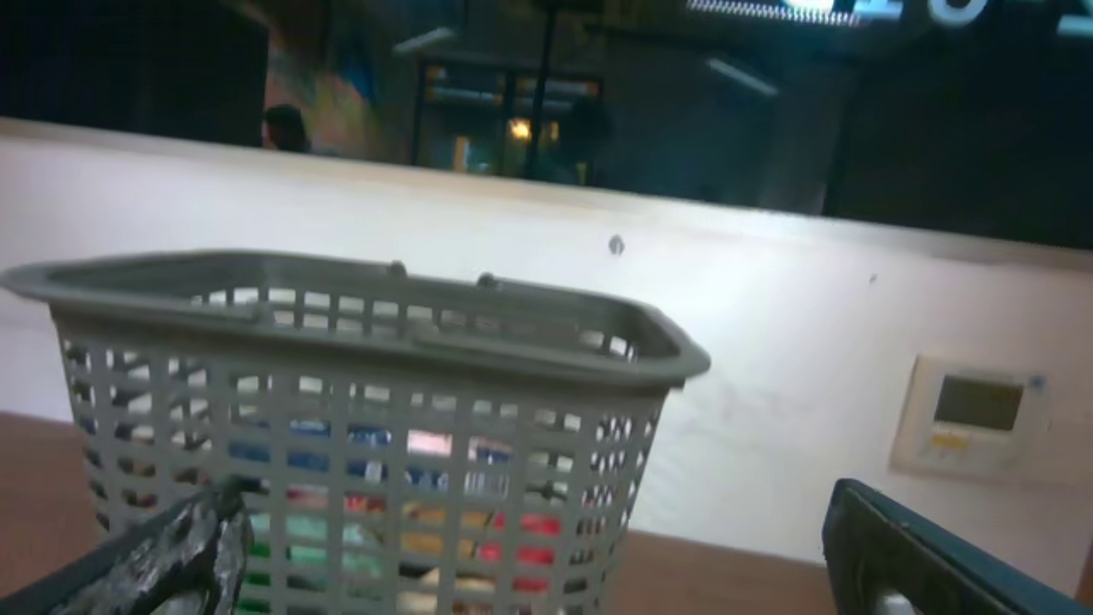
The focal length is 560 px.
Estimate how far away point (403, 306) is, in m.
0.57
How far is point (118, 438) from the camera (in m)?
0.34
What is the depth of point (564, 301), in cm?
57.0
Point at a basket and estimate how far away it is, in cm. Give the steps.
Position in the image: (427, 410)
Endpoints: (86, 433), (653, 433)
Size in pixels = 653 − 86 = 567 px
Actual size ≈ 35.1 cm
Depth = focal length × actual size ÷ size in pixels = 560 × 35.1 ÷ 567 = 34.7 cm
